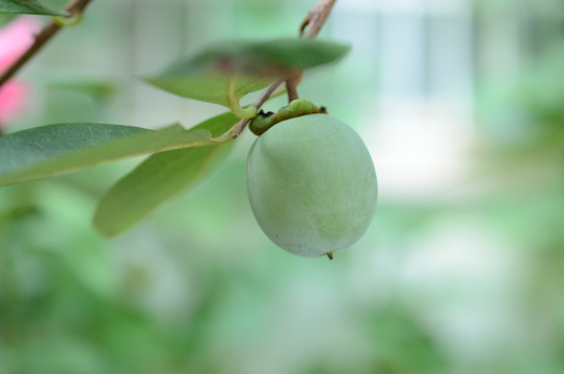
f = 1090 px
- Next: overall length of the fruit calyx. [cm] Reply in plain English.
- It measures roughly 2.3 centimeters.
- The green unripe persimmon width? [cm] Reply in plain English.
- I'd estimate 3.6 centimeters.
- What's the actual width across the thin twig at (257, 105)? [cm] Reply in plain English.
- That'd be about 0.2 centimeters.
